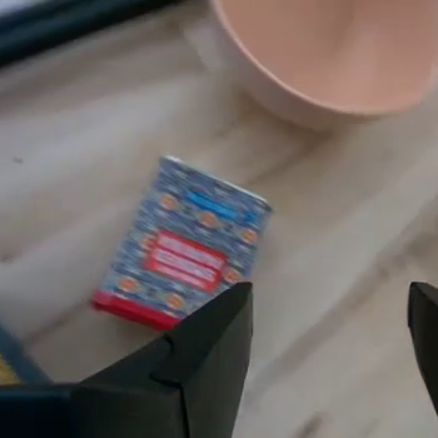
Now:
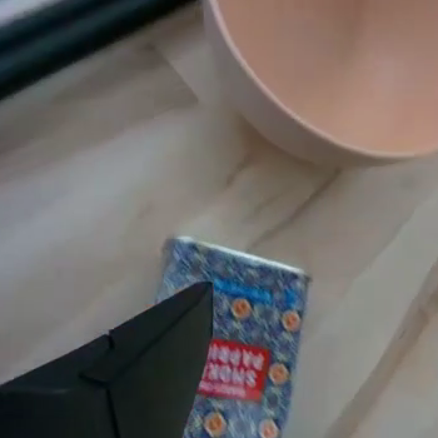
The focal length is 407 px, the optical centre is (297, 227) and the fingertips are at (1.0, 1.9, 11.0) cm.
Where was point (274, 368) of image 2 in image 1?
[230, 271]
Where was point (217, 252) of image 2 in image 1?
[196, 173]
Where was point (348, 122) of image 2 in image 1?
[330, 88]
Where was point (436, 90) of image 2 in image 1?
[406, 71]
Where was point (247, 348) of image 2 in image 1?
[208, 250]
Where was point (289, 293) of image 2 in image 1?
[249, 214]
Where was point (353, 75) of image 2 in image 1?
[341, 59]
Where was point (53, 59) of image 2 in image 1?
[89, 24]
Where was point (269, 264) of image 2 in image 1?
[238, 190]
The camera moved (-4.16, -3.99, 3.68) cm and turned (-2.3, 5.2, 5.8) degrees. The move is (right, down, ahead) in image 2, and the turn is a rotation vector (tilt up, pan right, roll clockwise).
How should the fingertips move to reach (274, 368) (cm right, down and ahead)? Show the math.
Match in image 1: (230, 271)
Lens distortion: small
Corrected for the turn = (230, 271) rotated by (2.3, -5.2, -5.8) degrees = (196, 264)
Parallax in y = 264 - 368 = -104 px
Pixels from centre = 264 - 227 = 37 px
Depth = (focal length × move down - pixels from centre × move ahead) / parallax = (407 × (-3.99) - 37 × 3.68) / (-104) = (-1623.93 - 136.16) / (-104) = -1760.09 / (-104) = 16.9 cm
Right of the camera = (x - centre x) × depth / focal length = (274 - 297) × 16.9 / 407 = -1.0 cm
Down from the camera = (y - centre y) × depth / focal length = (368 - 227) × 16.9 / 407 = 5.9 cm
From the fingertips = (right, down, depth) - fingertips = (-1.0, 5.9, 16.9) - (1.0, 1.9, 11.0) = (-2.0, 4.0, 5.9) cm
Between the fingers? no
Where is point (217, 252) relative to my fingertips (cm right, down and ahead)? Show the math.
Match in image 1: (196, 173)
Lens distortion: small
Corrected for the turn = (196, 173) rotated by (2.3, -5.2, -5.8) degrees = (149, 167)
Parallax in y = 167 - 252 = -85 px
Pixels from centre = 167 - 227 = -60 px
Depth = (focal length × move down - pixels from centre × move ahead) / parallax = (407 × (-3.99) - (-60) × 3.68) / (-85) = (-1623.93 - (-220.8)) / (-85) = -1403.13 / (-85) = 16.5 cm
Right of the camera = (x - centre x) × depth / focal length = (217 - 297) × 16.5 / 407 = -3.2 cm
Down from the camera = (y - centre y) × depth / focal length = (252 - 227) × 16.5 / 407 = 1.0 cm
From the fingertips = (right, down, depth) - fingertips = (-3.2, 1.0, 16.5) - (1.0, 1.9, 11.0) = (-4.2, -0.9, 5.5) cm
Between the fingers? no
